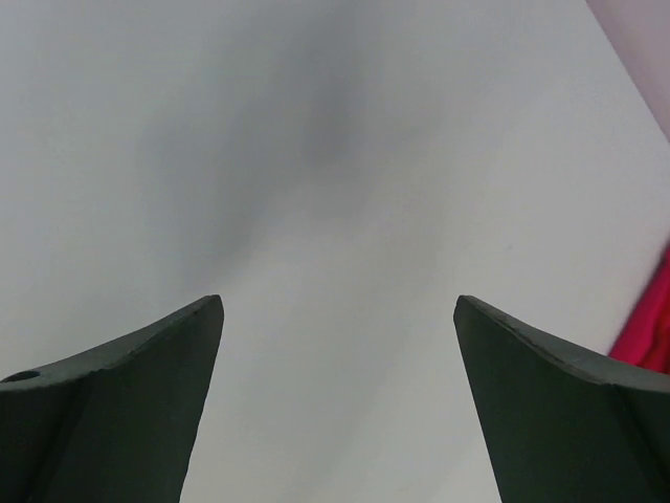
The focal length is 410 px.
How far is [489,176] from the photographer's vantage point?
245mm

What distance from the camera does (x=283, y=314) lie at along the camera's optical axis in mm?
221

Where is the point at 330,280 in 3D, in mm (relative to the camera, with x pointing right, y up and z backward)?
(-5, -15, -226)

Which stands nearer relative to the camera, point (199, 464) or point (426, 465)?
point (199, 464)

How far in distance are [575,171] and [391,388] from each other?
185mm

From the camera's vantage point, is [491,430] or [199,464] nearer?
[491,430]

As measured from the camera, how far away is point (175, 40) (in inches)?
6.91

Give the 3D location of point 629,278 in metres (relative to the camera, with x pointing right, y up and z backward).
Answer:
(0.223, -0.019, -0.311)

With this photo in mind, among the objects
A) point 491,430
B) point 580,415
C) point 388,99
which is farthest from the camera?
point 388,99

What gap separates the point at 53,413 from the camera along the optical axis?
5.9 cm

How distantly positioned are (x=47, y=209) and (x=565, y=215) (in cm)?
29.5

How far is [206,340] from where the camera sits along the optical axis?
5.05 inches

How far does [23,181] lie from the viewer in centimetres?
16.9

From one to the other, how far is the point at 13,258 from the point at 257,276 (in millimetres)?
105

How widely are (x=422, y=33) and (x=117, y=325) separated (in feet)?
0.692

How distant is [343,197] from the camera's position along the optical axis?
21.8 centimetres

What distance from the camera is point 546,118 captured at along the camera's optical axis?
9.83 inches

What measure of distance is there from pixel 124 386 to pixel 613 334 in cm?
35.7

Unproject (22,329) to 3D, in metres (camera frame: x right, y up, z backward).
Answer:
(-0.142, -0.034, -0.181)

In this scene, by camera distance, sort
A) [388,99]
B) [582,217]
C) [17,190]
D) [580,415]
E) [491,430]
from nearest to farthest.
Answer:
[580,415] → [491,430] → [17,190] → [388,99] → [582,217]

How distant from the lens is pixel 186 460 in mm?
112

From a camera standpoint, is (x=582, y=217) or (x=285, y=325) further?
(x=582, y=217)

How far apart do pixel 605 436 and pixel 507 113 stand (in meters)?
0.214
